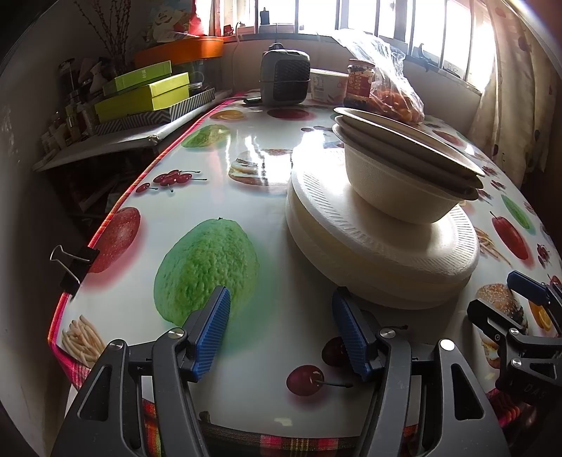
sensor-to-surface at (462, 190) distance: 0.088 m
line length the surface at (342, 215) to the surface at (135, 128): 0.545 m
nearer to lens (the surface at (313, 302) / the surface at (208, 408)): the surface at (208, 408)
